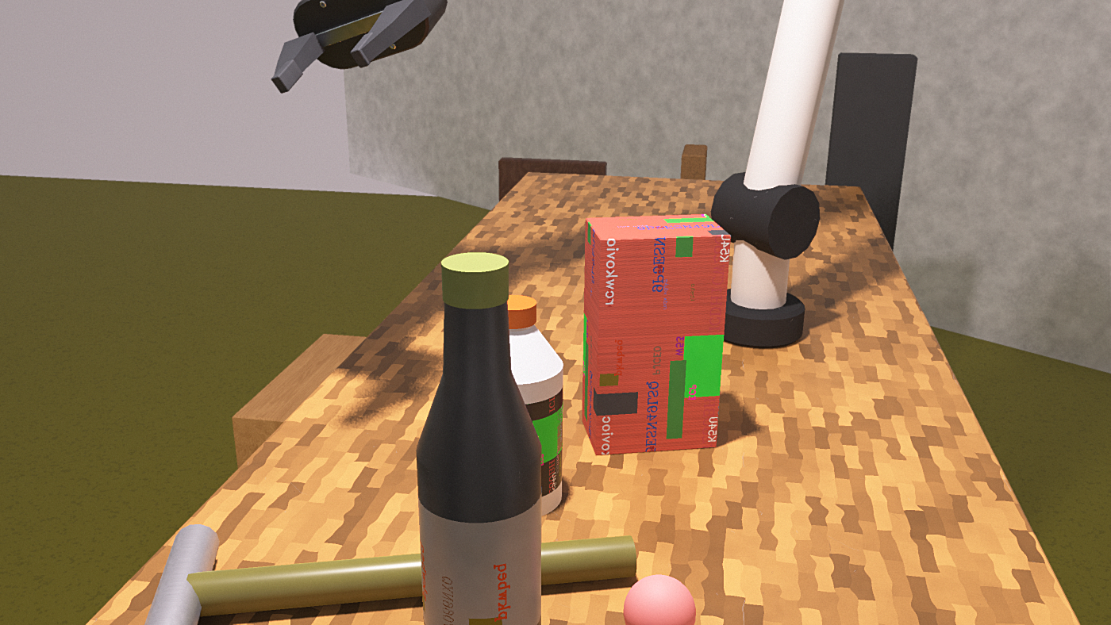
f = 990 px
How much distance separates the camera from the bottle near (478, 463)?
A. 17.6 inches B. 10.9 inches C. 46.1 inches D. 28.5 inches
A.
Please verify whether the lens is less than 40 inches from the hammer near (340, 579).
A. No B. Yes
B.
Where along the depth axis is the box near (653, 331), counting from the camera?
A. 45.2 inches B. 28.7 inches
B.
